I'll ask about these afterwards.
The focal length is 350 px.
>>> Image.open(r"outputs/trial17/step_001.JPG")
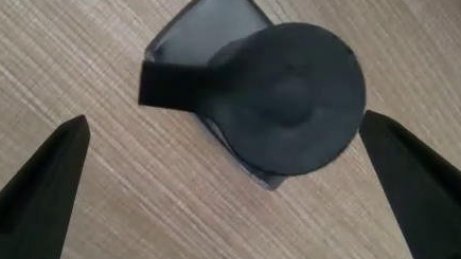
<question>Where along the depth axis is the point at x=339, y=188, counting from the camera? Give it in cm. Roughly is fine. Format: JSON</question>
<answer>{"value_cm": 22}</answer>
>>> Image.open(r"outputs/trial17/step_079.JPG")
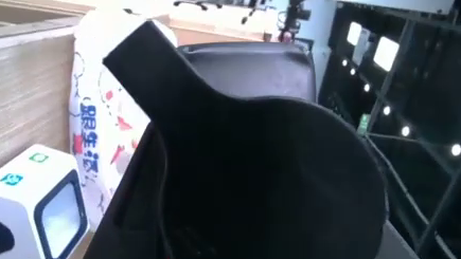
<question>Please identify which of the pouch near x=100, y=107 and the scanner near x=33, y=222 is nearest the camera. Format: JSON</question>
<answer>{"value": "scanner"}</answer>
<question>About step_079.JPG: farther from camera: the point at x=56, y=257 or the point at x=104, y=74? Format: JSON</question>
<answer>{"value": "point at x=104, y=74"}</answer>
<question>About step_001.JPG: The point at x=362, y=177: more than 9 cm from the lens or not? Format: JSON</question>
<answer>{"value": true}</answer>
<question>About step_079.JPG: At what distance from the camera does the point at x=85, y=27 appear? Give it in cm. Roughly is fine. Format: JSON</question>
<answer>{"value_cm": 42}</answer>
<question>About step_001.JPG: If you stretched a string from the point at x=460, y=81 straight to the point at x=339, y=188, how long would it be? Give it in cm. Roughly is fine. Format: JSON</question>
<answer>{"value_cm": 10}</answer>
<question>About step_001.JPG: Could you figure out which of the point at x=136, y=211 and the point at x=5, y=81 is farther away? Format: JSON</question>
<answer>{"value": "point at x=136, y=211"}</answer>
